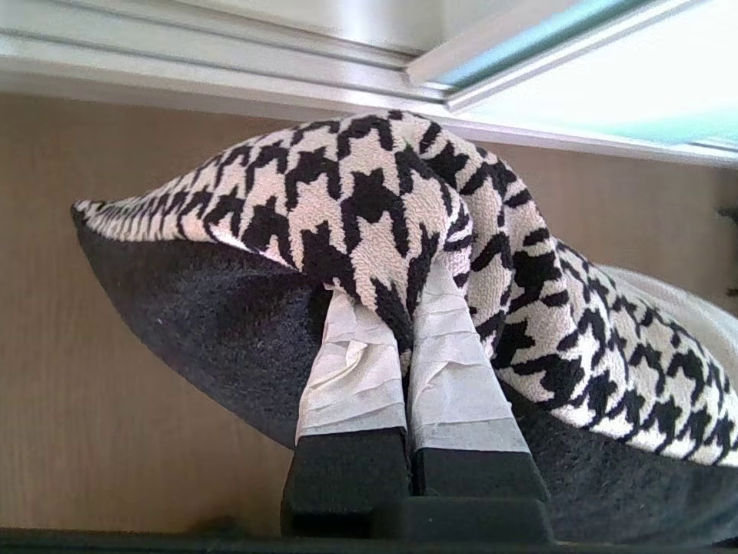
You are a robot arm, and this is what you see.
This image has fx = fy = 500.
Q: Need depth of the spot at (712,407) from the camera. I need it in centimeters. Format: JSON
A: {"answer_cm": 18.6}
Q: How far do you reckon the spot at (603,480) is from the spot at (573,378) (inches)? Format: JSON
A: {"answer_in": 2.2}
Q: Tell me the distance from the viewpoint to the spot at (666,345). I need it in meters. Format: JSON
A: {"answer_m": 0.182}
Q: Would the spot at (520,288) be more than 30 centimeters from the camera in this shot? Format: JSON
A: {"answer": false}
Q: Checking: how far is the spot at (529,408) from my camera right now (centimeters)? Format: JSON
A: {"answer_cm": 14.0}
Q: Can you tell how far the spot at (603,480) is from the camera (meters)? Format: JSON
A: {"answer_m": 0.163}
